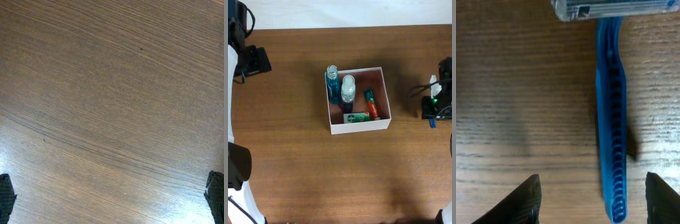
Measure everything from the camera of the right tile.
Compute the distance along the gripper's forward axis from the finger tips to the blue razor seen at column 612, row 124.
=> Something like 9 mm.
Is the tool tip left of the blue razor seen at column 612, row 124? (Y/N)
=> Y
